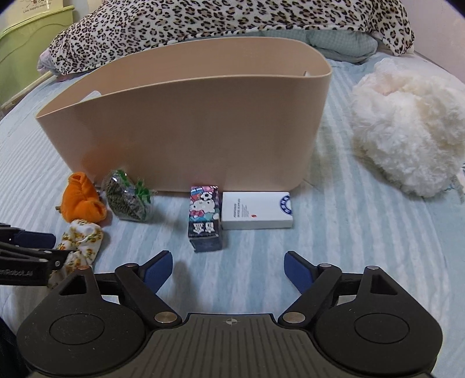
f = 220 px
Query: closer to camera: the leopard-print blanket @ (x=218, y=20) or the white box? Answer in a sentence.
Result: From the camera's viewpoint, the closer of the leopard-print blanket and the white box is the white box.
Query: I need the actual distance from the fluffy white plush @ (x=407, y=136) to the leopard-print blanket, not the on-screen one. Answer in a sentence.
Result: A straight line from the fluffy white plush to the leopard-print blanket would be 60.8 cm long.
Query: Any idea how wide the cartoon carton is? Answer in a sentence.
Result: The width of the cartoon carton is 2.4 cm.
Query: gripper aperture needed for the white box? Answer in a sentence.
Result: The real width of the white box is roughly 3.2 cm.
